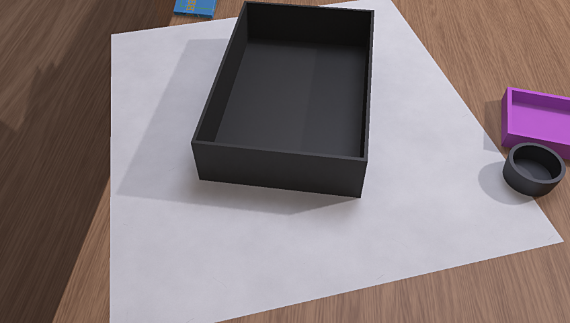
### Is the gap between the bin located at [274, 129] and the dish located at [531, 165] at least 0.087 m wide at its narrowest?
yes

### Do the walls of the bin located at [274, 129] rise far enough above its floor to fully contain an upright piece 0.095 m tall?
no

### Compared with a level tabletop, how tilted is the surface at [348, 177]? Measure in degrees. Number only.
90

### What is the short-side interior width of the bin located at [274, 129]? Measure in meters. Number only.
0.163

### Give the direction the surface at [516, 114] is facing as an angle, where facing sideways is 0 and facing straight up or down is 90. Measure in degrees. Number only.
90

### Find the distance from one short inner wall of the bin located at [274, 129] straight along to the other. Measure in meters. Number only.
0.250

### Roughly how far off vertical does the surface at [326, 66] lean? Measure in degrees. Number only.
90

